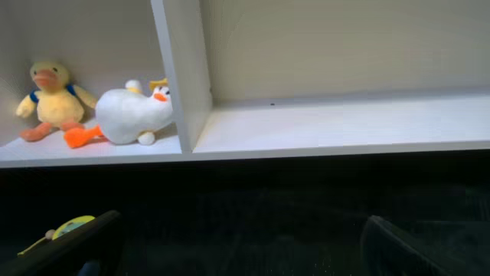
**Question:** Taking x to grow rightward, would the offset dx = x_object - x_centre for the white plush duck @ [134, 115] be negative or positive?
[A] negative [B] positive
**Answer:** A

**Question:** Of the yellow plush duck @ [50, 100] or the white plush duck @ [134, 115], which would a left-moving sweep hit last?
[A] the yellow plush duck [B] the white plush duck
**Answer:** A

